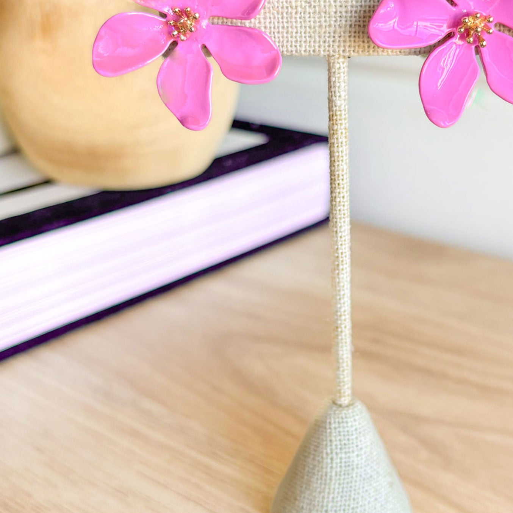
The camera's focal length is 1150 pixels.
What's the depth of the cone-shaped stand base at (342, 490) in this frame? Answer: 29.7 cm
From where this photo was taken, how far away is the pink flower earring at (474, 28)? Answer: 27.4 cm
Let me know the depth of the flower petal at (187, 85). Answer: 28.2 cm
How long is the glossy pink petal at (448, 82), measured along its longest visible side? Answer: 2.0 cm
